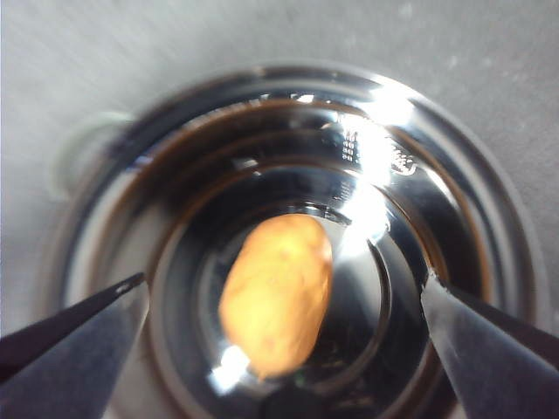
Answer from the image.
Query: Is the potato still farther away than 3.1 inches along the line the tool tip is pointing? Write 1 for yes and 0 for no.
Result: 0
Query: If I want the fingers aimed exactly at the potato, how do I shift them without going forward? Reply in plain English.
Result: Before approaching the potato, the arm must first move 0.2 inches left and 1.6 inches down.
